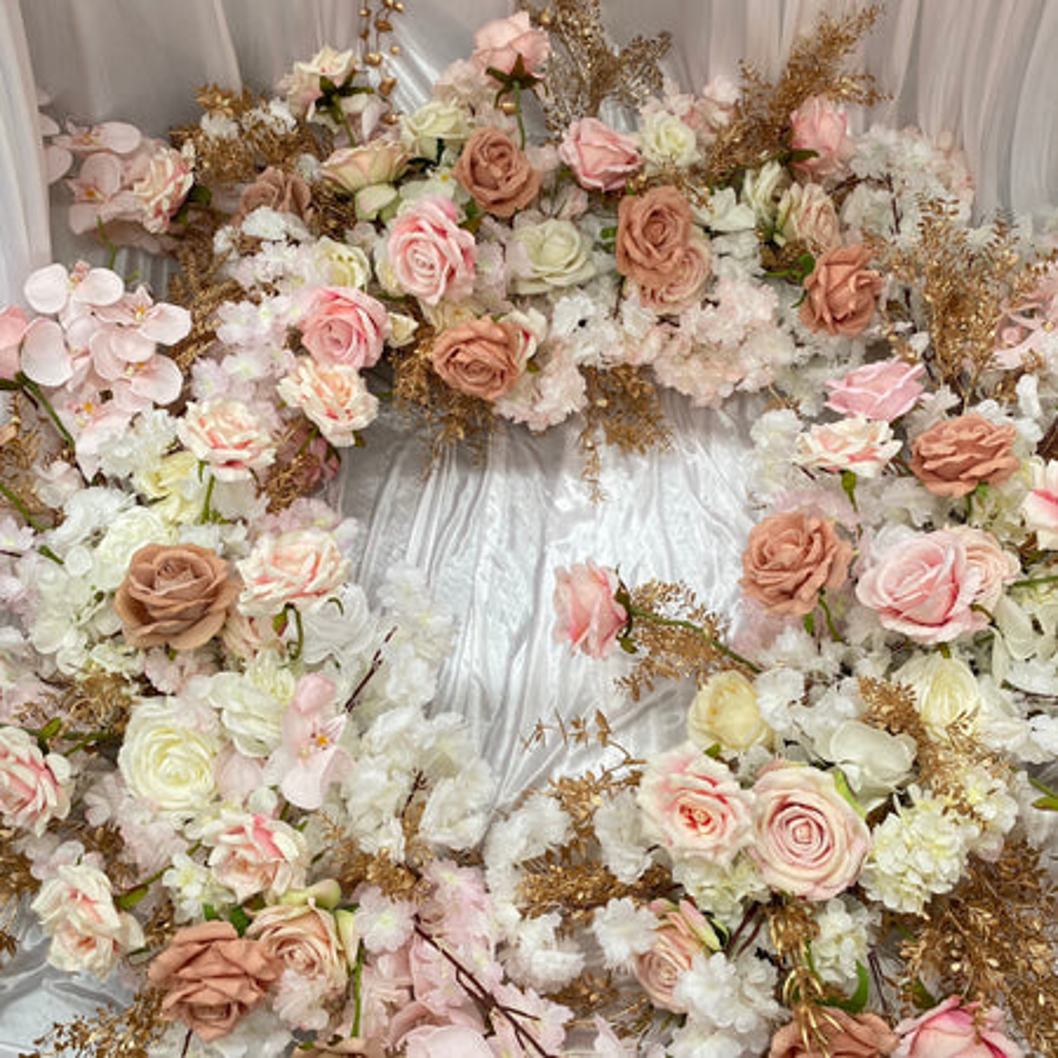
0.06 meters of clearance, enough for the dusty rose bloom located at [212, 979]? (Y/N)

N

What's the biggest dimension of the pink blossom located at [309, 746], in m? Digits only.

0.09

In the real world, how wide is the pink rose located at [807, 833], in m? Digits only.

0.09

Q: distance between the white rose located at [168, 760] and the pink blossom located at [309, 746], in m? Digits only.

0.10

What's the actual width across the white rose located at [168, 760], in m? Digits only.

0.08

